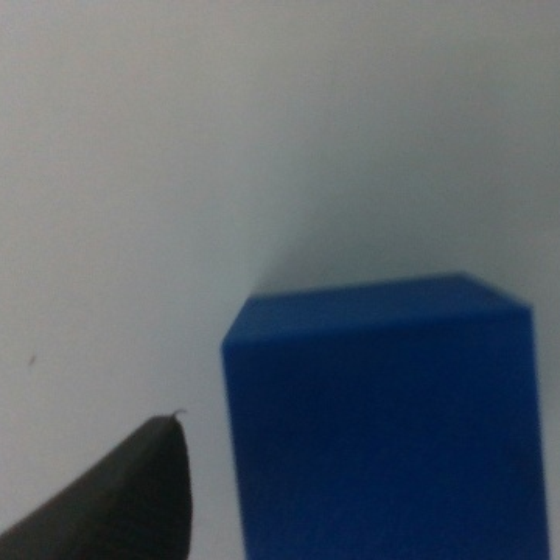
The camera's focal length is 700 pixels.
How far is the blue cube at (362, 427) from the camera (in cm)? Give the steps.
True size ≈ 5.3 cm
Endpoints: (234, 437), (538, 414)
Apparent size = sqrt((538 - 234)^2 + (437 - 414)^2) = 305 px
Distance = focal length * true size / apparent size = 700 * 5.3 / 305 = 12.2 cm
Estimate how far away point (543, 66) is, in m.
0.16
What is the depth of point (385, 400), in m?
0.12
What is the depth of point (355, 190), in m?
0.16
